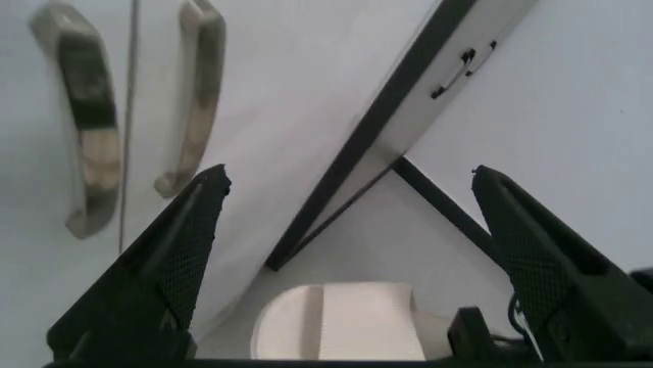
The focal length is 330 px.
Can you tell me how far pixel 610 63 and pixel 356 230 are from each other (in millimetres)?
889

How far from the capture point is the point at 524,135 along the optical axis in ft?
3.674

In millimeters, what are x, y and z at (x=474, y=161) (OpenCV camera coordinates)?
(570, -101, 1237)

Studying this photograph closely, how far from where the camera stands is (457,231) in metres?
1.370

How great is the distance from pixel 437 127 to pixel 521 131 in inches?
11.22

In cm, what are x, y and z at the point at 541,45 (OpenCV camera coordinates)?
(66.7, -43.3, 99.7)

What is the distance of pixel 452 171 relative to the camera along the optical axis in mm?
1304

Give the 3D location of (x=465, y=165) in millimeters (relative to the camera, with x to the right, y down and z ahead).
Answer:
(549, -88, 1268)

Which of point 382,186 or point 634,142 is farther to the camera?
point 382,186

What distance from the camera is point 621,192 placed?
104.5cm

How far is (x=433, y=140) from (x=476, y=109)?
0.194 meters

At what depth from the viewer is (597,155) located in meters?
1.038

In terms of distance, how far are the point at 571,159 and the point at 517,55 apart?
386 mm

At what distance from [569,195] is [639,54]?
1.485 feet

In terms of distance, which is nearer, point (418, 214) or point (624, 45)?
point (624, 45)

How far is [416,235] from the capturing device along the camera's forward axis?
4.098 feet

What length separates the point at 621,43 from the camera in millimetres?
905

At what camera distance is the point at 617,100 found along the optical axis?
95.7 centimetres

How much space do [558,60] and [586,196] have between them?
46.1 cm

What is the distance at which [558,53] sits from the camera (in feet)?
3.229
